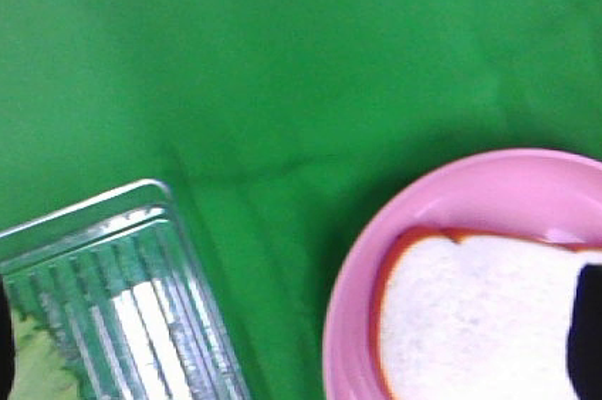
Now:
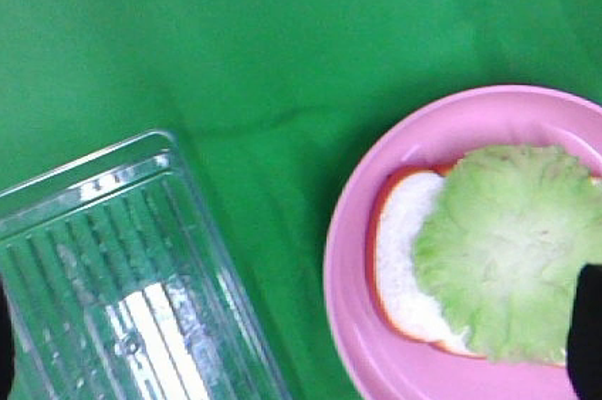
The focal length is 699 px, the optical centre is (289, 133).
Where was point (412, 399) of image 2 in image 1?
out of view
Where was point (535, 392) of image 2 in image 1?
out of view
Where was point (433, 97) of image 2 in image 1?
[451, 152]
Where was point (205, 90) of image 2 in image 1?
[207, 133]
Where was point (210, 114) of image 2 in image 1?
[211, 159]
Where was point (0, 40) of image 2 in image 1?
out of view
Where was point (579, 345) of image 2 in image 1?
on the gripper
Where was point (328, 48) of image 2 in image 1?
[341, 95]
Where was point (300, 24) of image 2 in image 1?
[312, 67]
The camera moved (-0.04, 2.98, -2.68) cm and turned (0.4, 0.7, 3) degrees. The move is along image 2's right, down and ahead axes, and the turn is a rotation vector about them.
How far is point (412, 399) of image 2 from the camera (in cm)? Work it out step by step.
In image 1: out of view, so can't triangulate
Depth by eye ≈ 37.5 cm
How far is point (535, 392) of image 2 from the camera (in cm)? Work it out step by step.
In image 1: out of view, so can't triangulate
Depth by eye ≈ 39.0 cm
